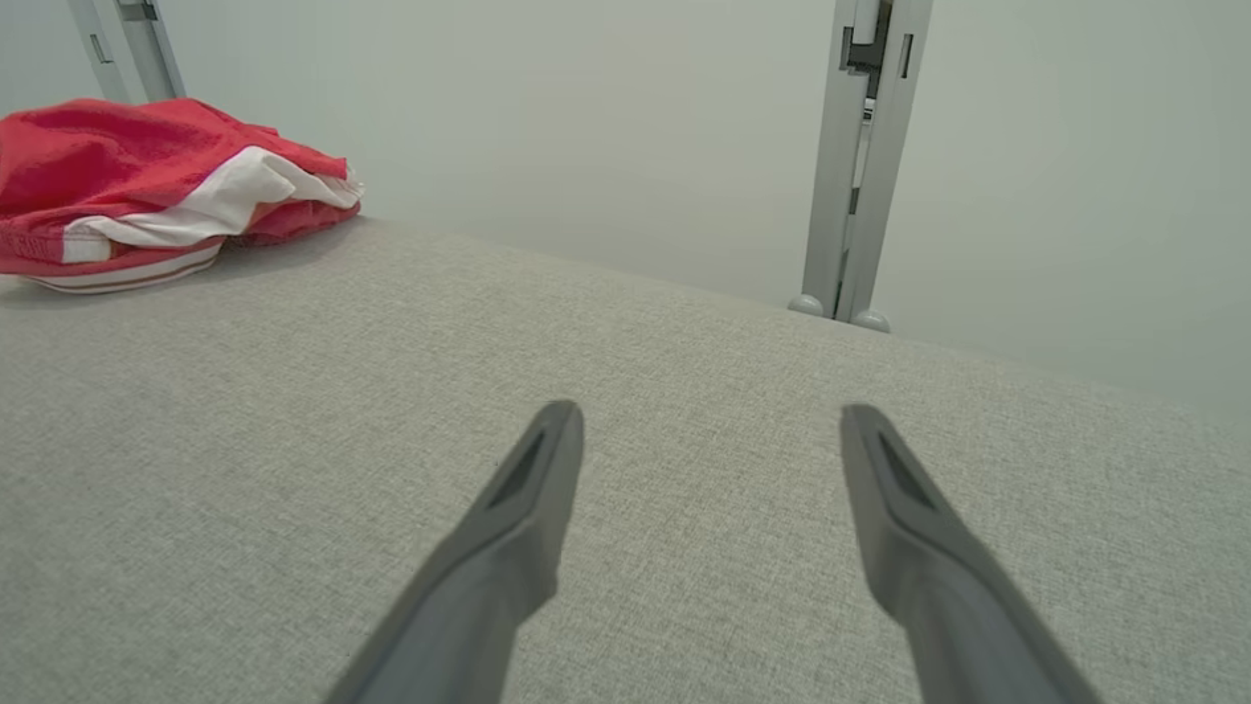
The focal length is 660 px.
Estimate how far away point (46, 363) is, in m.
0.33
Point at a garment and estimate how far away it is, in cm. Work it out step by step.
Location: (133, 192)
Edges: (154, 102), (156, 282)
Apparent size = sqrt((156 - 154)**2 + (282 - 102)**2) = 180 px
True size ~ 10.7 cm
Distance from the camera = focal length * true size / apparent size = 660 * 10.7 / 180 = 39.2 cm
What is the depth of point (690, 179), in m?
0.69
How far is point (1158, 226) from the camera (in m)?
0.54
